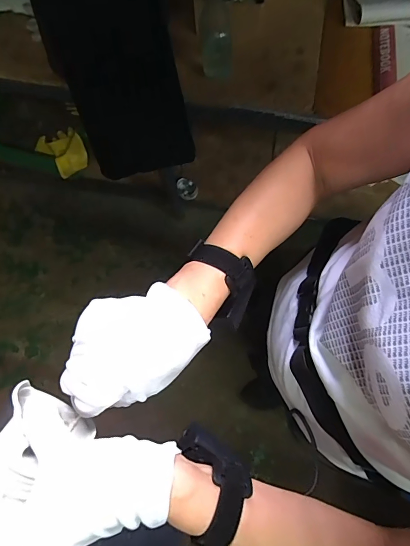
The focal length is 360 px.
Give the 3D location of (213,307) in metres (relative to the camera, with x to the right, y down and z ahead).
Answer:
(0.008, 0.031, 0.327)

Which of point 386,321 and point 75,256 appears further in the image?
point 75,256

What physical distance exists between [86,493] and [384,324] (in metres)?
0.253

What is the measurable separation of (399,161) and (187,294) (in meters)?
0.221

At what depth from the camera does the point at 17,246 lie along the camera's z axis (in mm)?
1432

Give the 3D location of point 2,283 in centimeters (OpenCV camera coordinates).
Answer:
(-77.9, 3.8, 141.1)

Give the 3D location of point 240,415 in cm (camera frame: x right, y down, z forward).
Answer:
(12.2, 49.0, 124.3)

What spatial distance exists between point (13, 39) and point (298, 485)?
4.906 ft

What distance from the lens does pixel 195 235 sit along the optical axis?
57.33 inches

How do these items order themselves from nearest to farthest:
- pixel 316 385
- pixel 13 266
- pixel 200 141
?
1. pixel 316 385
2. pixel 200 141
3. pixel 13 266

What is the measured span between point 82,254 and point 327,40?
1116 mm

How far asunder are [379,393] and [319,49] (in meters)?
0.844

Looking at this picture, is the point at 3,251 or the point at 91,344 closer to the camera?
the point at 91,344

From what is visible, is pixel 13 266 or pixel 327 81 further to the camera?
pixel 13 266

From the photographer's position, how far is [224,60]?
75.9 centimetres

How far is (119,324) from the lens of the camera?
319 mm

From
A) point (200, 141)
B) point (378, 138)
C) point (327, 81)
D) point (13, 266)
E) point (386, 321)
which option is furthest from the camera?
point (13, 266)

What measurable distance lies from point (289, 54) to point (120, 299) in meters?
0.751

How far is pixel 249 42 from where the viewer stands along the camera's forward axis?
0.761 meters

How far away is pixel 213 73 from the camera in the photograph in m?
0.774

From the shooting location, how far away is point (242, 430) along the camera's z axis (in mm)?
1238

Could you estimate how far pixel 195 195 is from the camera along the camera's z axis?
50.16 inches

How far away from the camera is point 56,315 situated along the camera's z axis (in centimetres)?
138.2
